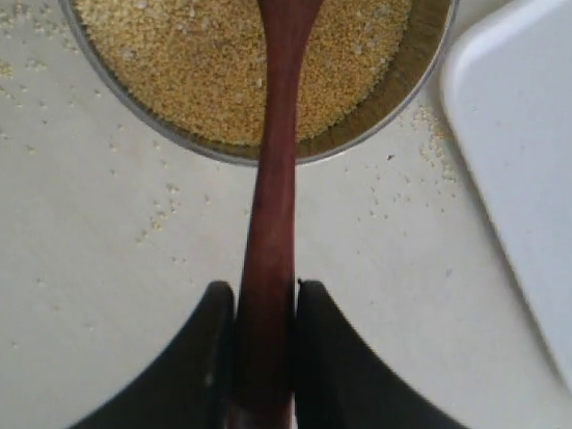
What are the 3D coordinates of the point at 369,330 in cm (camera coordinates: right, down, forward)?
(4.5, 6.3, 28.4)

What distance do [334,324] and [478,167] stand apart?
0.213 m

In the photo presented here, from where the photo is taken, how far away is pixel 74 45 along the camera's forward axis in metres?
0.205

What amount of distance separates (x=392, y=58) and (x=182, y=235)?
0.121 meters

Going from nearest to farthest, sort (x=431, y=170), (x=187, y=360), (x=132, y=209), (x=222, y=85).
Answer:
(x=187, y=360) < (x=222, y=85) < (x=132, y=209) < (x=431, y=170)

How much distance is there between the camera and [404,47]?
20.1 centimetres

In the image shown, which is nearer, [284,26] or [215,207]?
[284,26]

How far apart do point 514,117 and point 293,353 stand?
0.772ft

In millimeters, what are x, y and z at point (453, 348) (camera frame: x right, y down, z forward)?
(96, 77, 306)

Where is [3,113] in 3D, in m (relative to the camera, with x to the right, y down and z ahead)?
(-0.114, -0.041, 0.202)

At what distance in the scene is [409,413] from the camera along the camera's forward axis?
71mm

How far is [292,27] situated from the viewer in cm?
12.9

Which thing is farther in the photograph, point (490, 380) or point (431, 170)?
point (490, 380)

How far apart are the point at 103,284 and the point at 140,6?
123 millimetres

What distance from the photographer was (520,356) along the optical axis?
32.4 cm

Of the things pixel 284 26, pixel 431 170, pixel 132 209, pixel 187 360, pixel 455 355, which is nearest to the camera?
pixel 187 360

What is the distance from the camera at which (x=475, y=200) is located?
291 mm

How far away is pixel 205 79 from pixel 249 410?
0.404 ft

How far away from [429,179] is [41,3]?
203mm

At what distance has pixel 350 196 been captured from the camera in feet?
0.866

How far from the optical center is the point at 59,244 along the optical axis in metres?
0.220

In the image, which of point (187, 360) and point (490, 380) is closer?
point (187, 360)

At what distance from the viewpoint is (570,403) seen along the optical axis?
1.136ft
